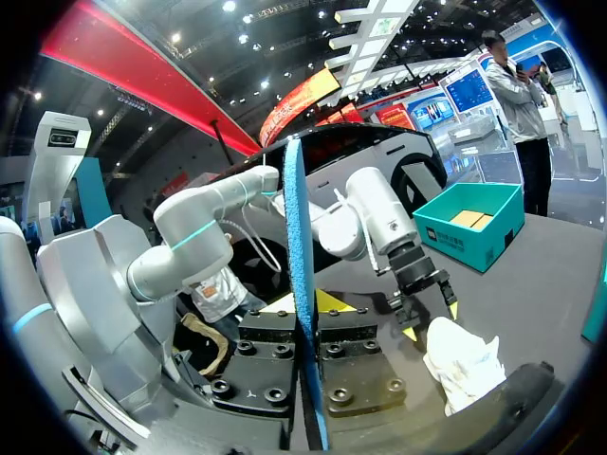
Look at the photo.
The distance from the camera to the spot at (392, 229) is 36 cm.
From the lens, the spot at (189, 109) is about 432 cm away.
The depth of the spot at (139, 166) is 502 cm.
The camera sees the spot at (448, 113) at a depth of 493 cm.
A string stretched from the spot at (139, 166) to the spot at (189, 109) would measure 290 cm.
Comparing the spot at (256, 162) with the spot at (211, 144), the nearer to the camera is the spot at (256, 162).
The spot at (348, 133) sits 255 cm from the camera.
